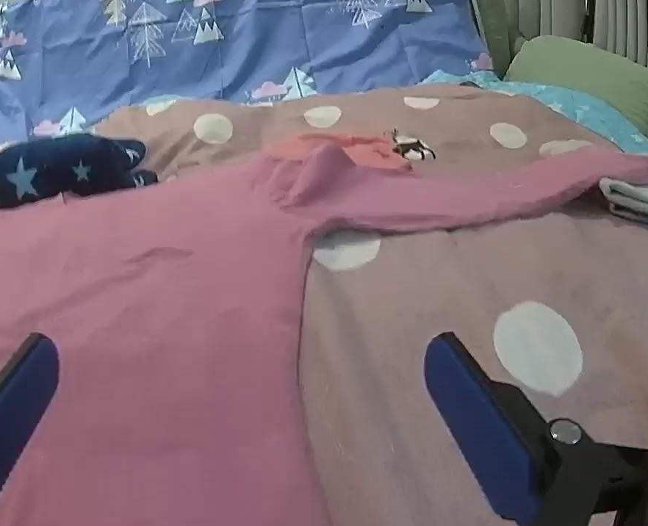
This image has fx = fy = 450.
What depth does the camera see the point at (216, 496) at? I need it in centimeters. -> 21
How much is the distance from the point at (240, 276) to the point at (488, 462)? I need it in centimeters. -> 28
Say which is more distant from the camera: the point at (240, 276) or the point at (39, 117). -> point at (39, 117)
